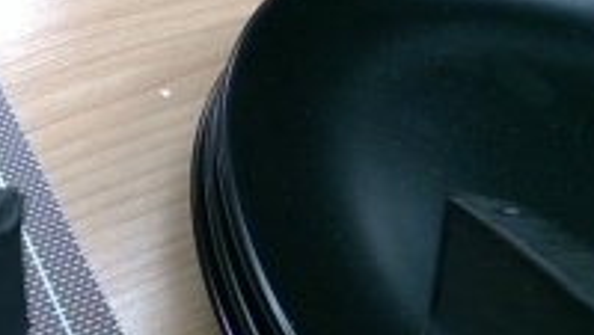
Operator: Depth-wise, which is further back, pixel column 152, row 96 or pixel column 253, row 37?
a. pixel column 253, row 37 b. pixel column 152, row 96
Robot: b
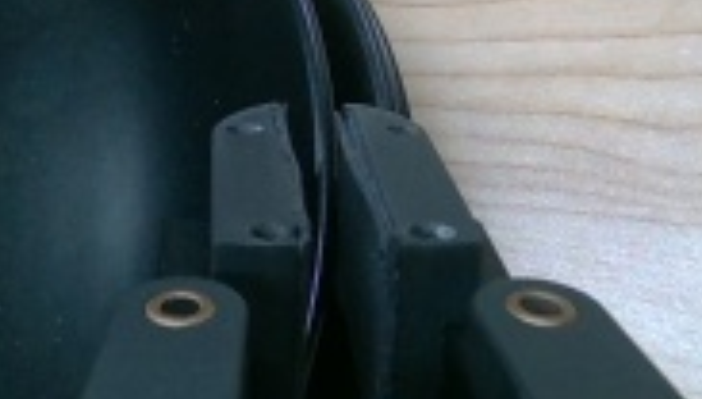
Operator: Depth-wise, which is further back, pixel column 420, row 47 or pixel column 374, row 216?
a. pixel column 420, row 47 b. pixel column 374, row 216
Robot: a
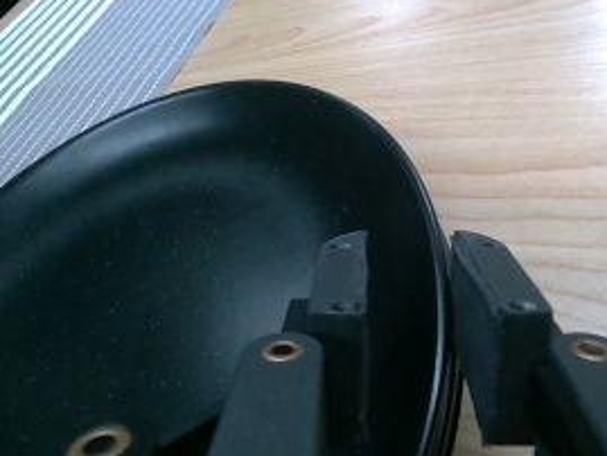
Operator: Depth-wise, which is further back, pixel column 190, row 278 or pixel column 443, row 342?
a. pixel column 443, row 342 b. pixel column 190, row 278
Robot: b
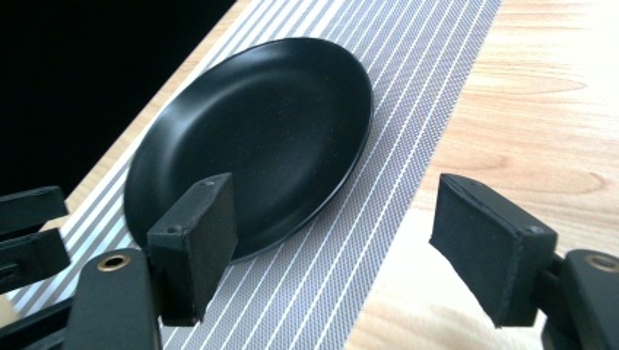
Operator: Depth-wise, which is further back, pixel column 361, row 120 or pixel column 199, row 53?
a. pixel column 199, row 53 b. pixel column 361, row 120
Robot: a
